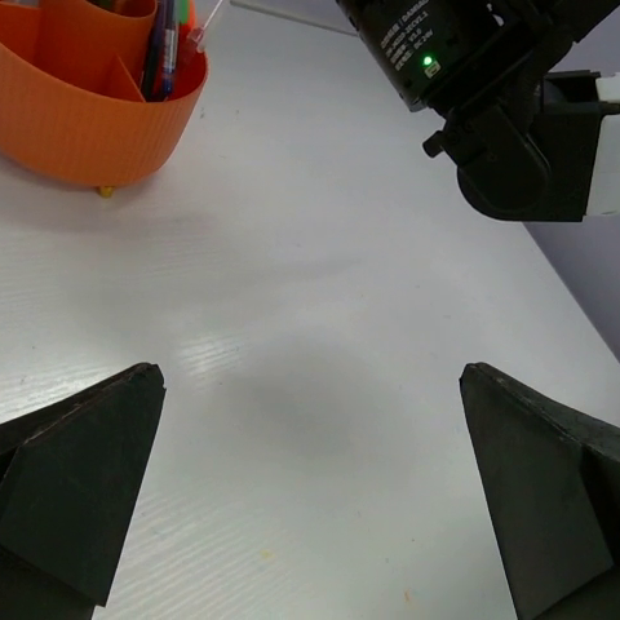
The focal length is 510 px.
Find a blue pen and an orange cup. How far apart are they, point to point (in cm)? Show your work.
Blue pen: pixel (169, 41), depth ~ 33.3 cm
Orange cup: pixel (82, 39), depth ~ 29.9 cm
Gap across the image ~ 4.5 cm
Depth gap = 33.3 - 29.9 = 3.4 cm
Total distance = sqrt(gap across the image**2 + depth gap**2) = sqrt(4.5**2 + 3.4**2) = 5.6 cm
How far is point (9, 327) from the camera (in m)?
0.286
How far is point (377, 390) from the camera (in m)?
0.415
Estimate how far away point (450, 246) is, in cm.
59.8
